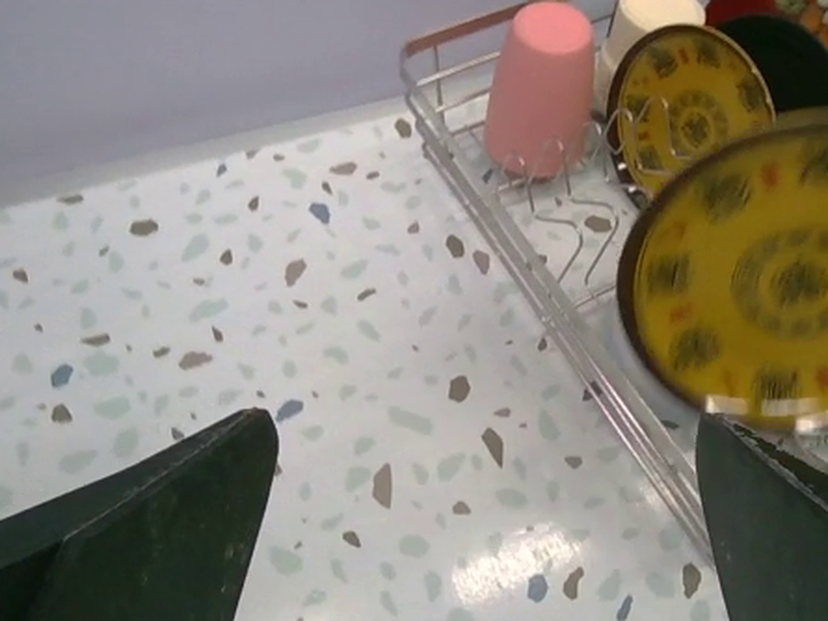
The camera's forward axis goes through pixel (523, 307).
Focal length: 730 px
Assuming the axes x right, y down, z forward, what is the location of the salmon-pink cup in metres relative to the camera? (0.012, -0.145, 0.475)
